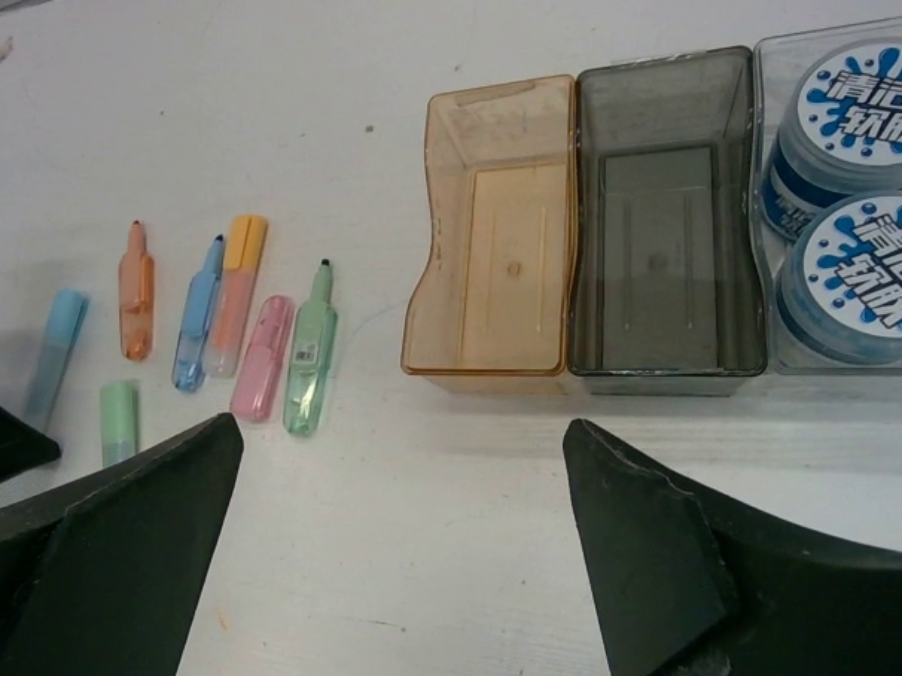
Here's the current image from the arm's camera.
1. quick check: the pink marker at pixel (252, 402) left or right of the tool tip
left
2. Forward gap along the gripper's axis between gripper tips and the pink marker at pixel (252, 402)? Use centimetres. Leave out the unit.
14
